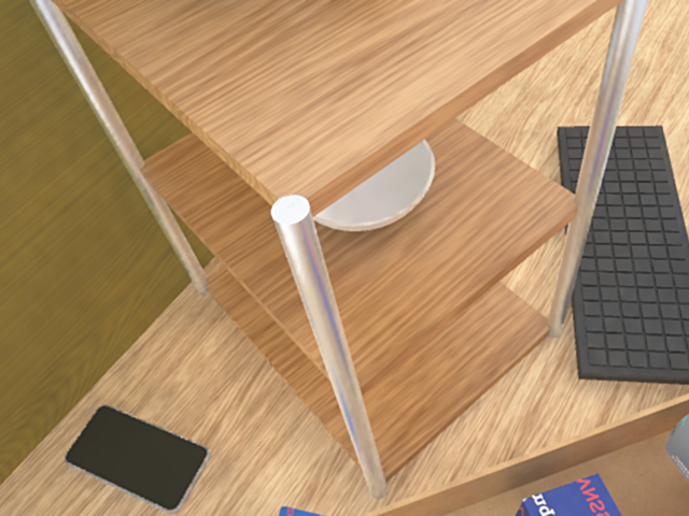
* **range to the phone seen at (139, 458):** 640 mm
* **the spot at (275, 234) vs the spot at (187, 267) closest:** the spot at (275, 234)
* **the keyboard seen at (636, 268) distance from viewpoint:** 678 mm
